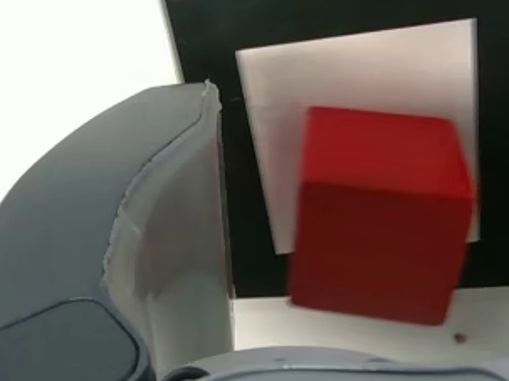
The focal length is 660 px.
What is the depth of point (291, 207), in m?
0.202
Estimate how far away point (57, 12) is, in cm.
18.5
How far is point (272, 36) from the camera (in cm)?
17.7
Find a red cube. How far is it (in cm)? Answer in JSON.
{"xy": [385, 207], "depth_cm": 15.2}
